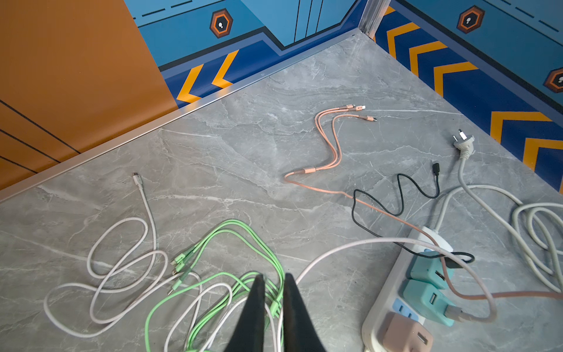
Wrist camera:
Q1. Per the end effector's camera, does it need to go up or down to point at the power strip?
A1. Down.

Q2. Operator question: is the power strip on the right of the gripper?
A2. Yes.

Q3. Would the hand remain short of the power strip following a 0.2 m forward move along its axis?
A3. No.

